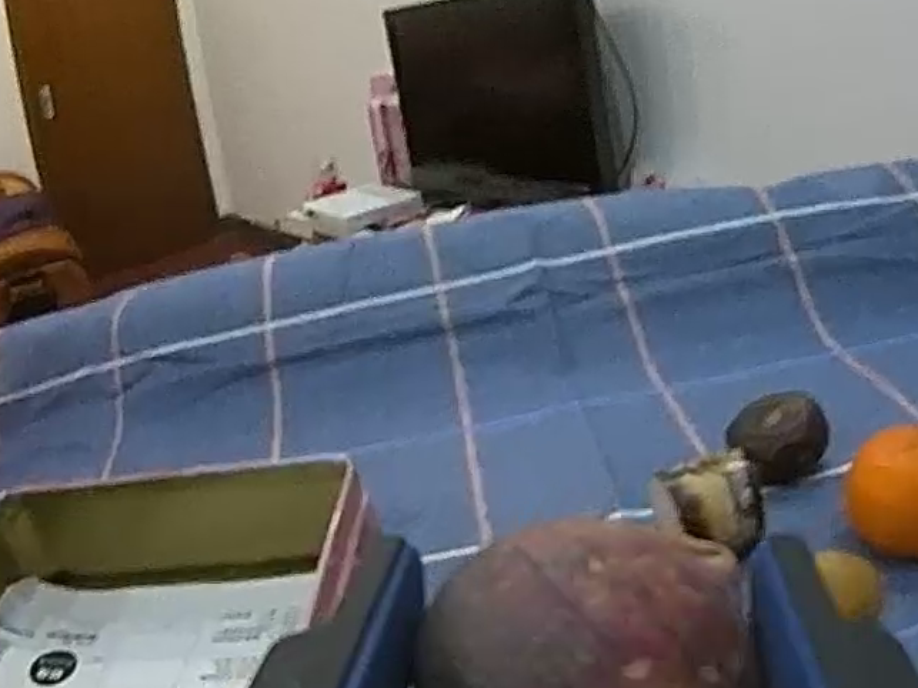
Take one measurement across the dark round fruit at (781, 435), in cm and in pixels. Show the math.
Real size ≈ 3.6 cm
Edges: (751, 402), (815, 472)
Size in pixels = √((815 - 751)² + (472 - 402)²) = 95 px
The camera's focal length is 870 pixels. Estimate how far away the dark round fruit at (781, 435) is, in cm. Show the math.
Distance = focal length × real size / size in pixels = 870 × 3.6 / 95 = 33.0 cm
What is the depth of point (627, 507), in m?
0.309
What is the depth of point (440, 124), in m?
2.087
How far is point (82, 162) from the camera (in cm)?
373.0
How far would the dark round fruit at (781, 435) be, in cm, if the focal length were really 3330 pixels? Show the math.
Distance = focal length × real size / size in pixels = 3330 × 3.6 / 95 = 126.2 cm
